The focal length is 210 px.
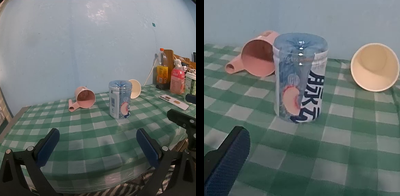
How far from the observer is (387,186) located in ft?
0.63

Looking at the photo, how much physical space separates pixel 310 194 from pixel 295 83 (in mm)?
128

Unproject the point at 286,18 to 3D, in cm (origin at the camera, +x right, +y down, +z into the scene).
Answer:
(-3.9, -17.9, 45.7)

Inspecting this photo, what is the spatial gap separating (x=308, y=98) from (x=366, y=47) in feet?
0.51

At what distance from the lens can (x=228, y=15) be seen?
0.48 m

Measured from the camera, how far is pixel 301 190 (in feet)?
0.63

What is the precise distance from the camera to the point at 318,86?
0.26 metres

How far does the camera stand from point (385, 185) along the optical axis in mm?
193

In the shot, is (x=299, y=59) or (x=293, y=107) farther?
(x=293, y=107)

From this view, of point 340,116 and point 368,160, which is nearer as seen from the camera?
point 368,160

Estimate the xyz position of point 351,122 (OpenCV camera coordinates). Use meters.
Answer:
(0.069, 0.035, 0.290)

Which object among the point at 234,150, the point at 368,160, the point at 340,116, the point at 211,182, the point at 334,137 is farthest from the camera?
the point at 340,116

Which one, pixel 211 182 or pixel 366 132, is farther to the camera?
pixel 366 132

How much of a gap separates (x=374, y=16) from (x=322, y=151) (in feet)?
1.07

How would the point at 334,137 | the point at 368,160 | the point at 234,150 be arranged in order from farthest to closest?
1. the point at 334,137
2. the point at 368,160
3. the point at 234,150

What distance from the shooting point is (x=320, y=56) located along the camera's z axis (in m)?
0.24

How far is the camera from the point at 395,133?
0.873 feet

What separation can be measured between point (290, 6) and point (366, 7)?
168 mm

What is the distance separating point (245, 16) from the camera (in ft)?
1.56

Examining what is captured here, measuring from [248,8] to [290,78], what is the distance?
0.31 m

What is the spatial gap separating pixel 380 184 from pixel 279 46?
19.0 cm

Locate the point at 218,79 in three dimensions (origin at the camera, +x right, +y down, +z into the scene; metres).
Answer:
(-0.161, -0.031, 0.385)

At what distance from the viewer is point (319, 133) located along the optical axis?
10.58 inches
